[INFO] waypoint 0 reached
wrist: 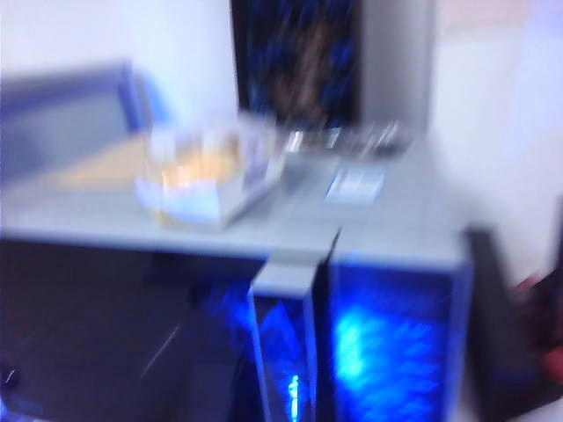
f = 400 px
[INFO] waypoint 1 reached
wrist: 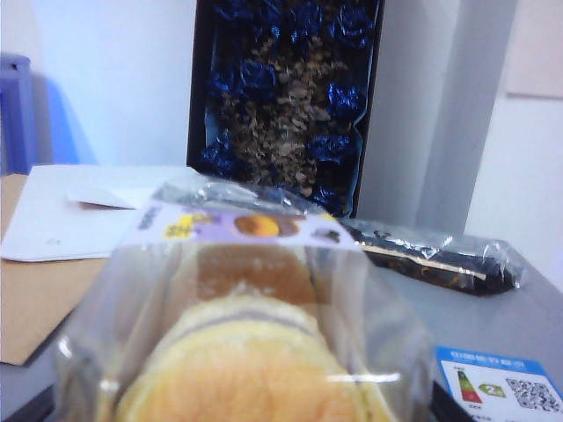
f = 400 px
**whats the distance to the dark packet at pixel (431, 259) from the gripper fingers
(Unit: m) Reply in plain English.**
0.170 m.

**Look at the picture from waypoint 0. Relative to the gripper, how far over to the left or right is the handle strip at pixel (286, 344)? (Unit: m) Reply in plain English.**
Estimate: 0.007 m right.

